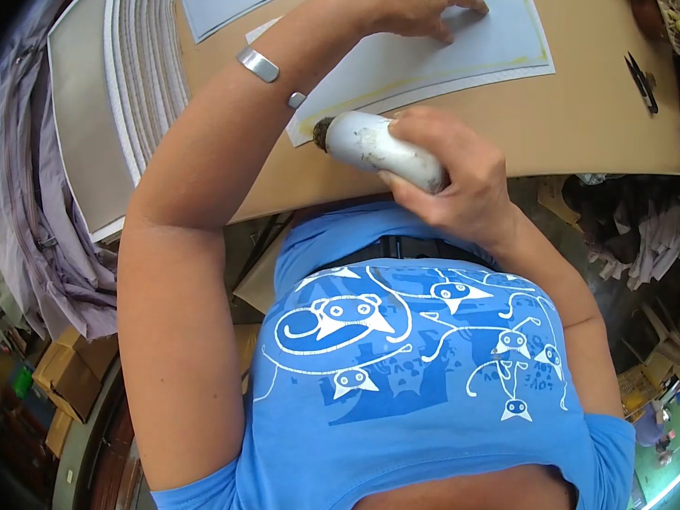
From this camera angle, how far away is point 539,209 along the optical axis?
3.172 feet

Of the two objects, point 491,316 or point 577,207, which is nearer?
point 491,316

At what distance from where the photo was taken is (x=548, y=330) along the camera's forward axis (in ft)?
0.502

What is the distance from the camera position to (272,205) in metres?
0.283

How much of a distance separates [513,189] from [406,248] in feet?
3.028

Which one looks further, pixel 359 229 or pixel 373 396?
pixel 359 229

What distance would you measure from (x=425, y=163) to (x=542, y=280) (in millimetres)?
143

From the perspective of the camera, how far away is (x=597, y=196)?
56.1 centimetres

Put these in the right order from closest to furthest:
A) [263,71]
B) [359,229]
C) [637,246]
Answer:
1. [263,71]
2. [359,229]
3. [637,246]

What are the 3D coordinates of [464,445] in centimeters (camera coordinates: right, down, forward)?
(6.2, 10.2, 11.4)

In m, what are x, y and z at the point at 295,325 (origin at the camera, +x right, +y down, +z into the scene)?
(-0.029, 0.043, 0.170)

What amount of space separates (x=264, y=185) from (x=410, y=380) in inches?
9.17

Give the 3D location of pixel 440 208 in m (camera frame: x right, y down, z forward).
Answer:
(0.065, -0.031, 0.175)

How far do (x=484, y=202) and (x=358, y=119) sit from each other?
10.6cm

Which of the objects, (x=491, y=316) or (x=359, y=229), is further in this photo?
(x=359, y=229)

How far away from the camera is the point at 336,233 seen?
28.2 cm

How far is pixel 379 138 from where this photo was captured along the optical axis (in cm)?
17.5

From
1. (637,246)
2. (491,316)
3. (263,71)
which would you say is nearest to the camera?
(263,71)

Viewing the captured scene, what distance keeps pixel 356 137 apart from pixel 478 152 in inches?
3.33

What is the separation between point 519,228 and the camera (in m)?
0.188

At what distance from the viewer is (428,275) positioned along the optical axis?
18.3 centimetres

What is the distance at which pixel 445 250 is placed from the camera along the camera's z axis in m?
0.234

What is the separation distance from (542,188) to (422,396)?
3.773 feet
